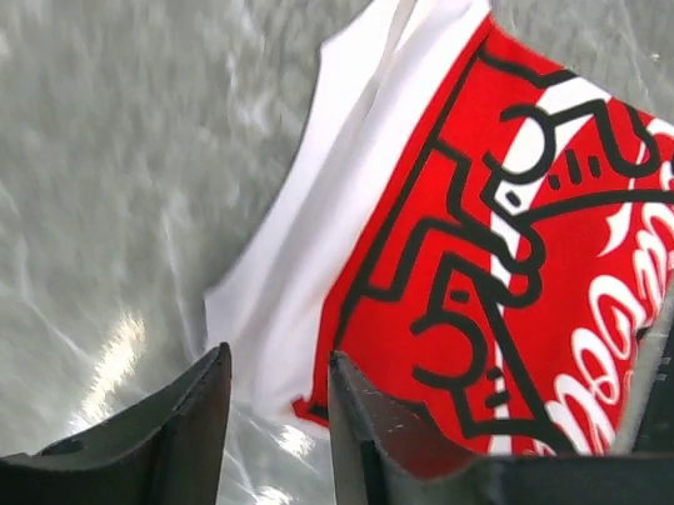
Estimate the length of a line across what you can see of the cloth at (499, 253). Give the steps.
Real span ≈ 20.6 cm
Edges: (288, 175), (657, 313)
Span in pixels = sqrt((657 - 288)^2 + (313 - 175)^2) = 394 px
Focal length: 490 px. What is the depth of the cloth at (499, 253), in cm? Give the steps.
Distance = focal length * real span / span in pixels = 490 * 20.6 / 394 = 25.6 cm
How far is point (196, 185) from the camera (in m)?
0.251
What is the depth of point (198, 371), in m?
0.121
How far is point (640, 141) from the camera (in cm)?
26.1
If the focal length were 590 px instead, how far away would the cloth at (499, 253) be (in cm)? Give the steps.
Distance = focal length * real span / span in pixels = 590 * 20.6 / 394 = 30.8 cm
